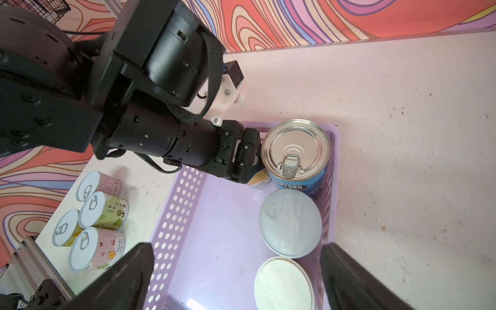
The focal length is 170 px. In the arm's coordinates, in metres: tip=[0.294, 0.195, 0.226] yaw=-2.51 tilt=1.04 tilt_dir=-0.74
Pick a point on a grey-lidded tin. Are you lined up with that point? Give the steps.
Grey-lidded tin: at (297, 144)
Going straight down, the gripper lands at: (278, 262)
Offset right in the image ≈ 0.045 m
Offset up in the image ≈ 0.126 m
Image right, in the arm's axes = (cos(yaw), sin(yaw)) = (cos(-2.51), sin(-2.51)) = (-0.807, -0.590)
Image up, in the arm's axes = (-sin(yaw), cos(yaw)) = (0.590, -0.807)
Move = offset right × image right + offset up × image up = 0.045 × (-0.807, -0.590) + 0.126 × (0.590, -0.807) = (0.038, -0.128) m
New position = tip + move = (0.294, 0.195) + (0.038, -0.128) = (0.332, 0.067) m
Distance to move = √(0.038² + (-0.128)²) = 0.134 m
Lined up (within 0.02 m)? 0.134 ≥ 0.02, so no
